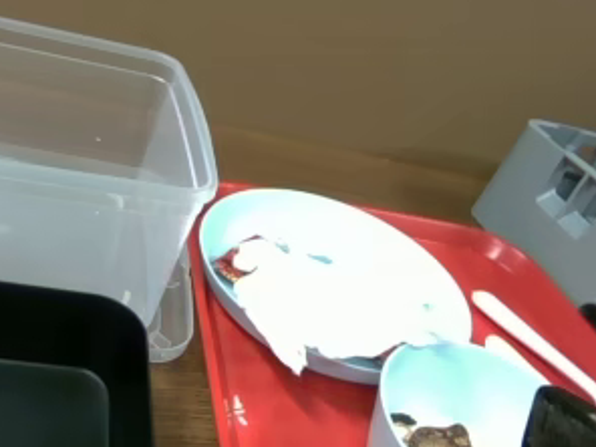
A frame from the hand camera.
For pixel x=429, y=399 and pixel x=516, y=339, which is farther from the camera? Looks like pixel x=516, y=339.
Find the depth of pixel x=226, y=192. Looks like 49.2 cm.
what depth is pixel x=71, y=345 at I'd say 30.8 cm.
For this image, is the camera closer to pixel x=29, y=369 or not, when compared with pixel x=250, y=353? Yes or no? yes
